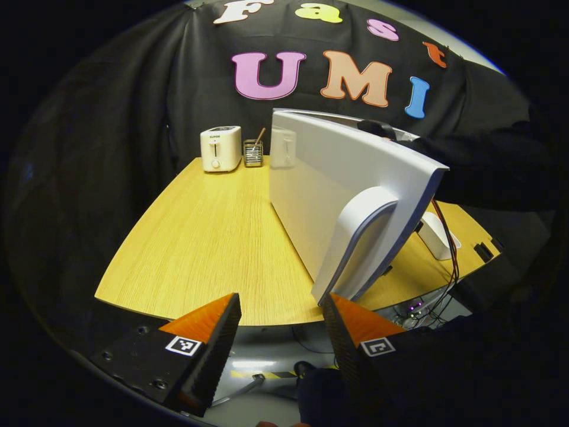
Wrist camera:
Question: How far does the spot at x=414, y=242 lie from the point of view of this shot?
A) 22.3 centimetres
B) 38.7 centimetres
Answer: B) 38.7 centimetres

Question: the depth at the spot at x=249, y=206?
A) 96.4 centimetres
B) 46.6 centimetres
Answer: B) 46.6 centimetres

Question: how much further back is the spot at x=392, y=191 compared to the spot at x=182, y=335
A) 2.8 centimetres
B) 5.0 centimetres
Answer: B) 5.0 centimetres

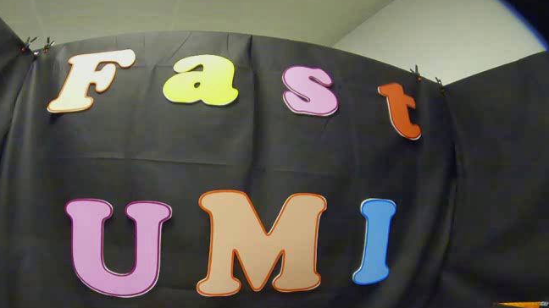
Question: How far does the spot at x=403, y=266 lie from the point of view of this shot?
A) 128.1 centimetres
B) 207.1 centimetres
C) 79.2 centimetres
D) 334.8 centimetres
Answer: C) 79.2 centimetres

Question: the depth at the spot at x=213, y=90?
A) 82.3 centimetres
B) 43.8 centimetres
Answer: A) 82.3 centimetres

